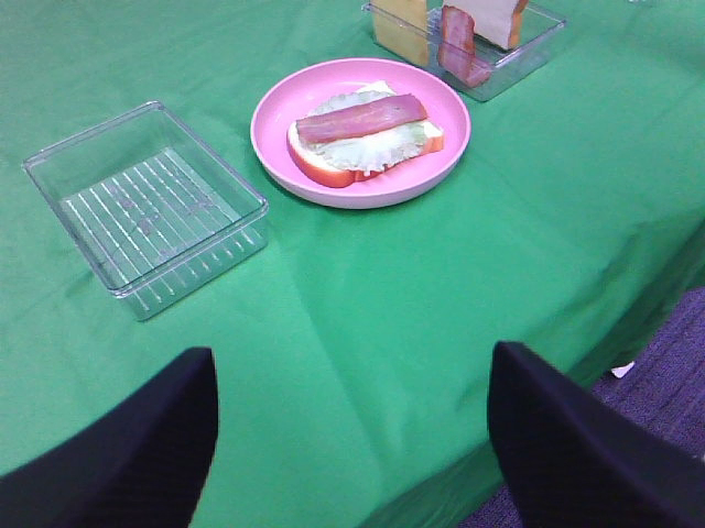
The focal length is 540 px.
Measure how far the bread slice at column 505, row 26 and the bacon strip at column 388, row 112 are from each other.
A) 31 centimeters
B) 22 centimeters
B)

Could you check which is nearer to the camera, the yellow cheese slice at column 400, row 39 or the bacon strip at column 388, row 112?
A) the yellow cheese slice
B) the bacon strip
B)

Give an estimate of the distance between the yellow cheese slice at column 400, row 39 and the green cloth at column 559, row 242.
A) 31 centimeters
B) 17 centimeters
A)

